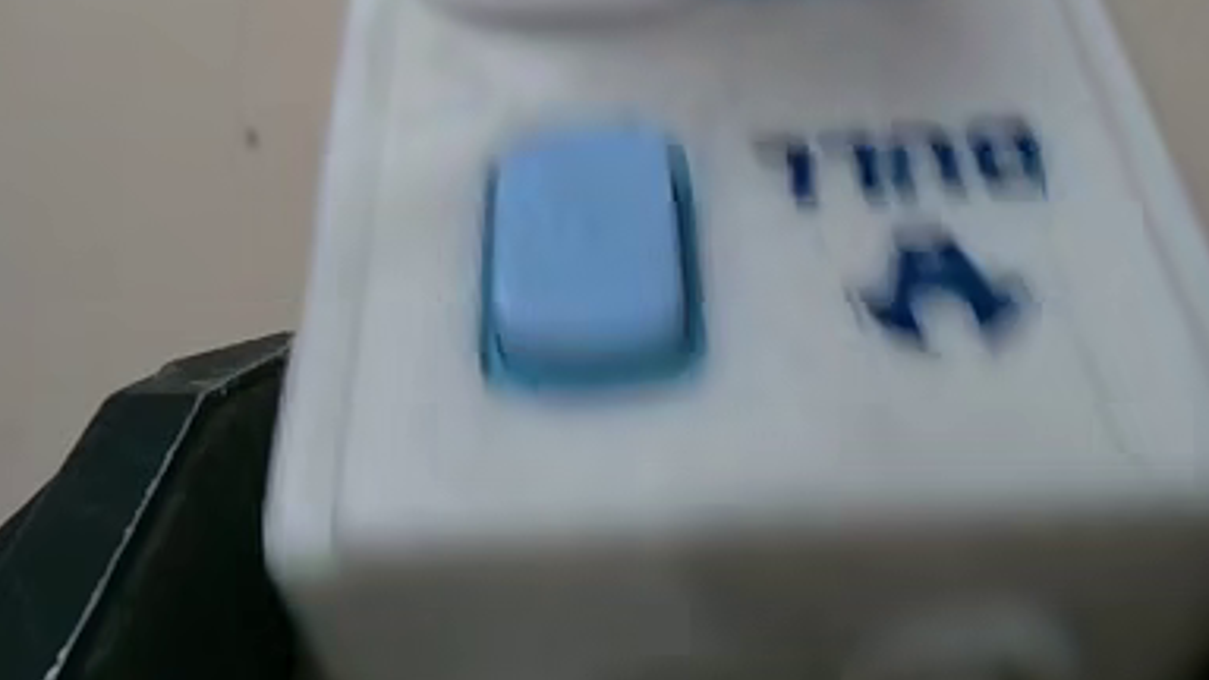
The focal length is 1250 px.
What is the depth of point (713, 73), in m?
0.087
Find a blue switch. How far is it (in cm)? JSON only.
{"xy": [590, 256], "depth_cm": 7.4}
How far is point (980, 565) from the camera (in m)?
0.067
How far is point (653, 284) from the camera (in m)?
0.073
